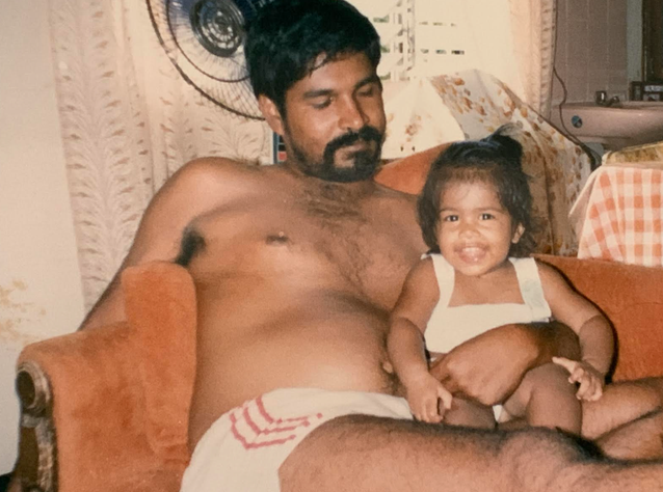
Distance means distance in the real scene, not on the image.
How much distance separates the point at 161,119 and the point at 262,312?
83 cm

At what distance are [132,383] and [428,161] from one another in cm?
67

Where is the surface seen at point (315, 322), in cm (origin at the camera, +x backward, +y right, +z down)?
(-98, -2, 12)

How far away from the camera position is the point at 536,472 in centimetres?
62

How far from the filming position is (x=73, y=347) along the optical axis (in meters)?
0.87

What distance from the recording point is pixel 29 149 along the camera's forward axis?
153 cm

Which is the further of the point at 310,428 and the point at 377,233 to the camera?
the point at 377,233

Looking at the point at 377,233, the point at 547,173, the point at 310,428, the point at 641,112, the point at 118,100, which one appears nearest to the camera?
the point at 310,428

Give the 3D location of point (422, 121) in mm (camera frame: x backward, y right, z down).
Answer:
(-2220, 318, -434)

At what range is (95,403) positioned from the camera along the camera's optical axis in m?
0.87

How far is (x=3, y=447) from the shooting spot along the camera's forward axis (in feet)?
5.11

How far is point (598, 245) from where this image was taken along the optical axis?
134 centimetres

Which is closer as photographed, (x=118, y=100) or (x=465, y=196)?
(x=465, y=196)

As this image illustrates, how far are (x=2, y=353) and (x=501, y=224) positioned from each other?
1198 millimetres

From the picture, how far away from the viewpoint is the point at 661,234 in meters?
1.22

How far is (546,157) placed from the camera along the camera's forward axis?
212 centimetres

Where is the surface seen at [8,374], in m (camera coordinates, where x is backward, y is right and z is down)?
(-1.54, -0.77, 0.31)

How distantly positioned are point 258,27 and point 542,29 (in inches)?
74.3

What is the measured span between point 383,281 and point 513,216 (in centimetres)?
24

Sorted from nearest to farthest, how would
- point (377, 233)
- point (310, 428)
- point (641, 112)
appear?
1. point (310, 428)
2. point (377, 233)
3. point (641, 112)

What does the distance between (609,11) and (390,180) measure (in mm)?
2573

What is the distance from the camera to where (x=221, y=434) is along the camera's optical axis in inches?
34.3

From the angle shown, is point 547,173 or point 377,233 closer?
point 377,233
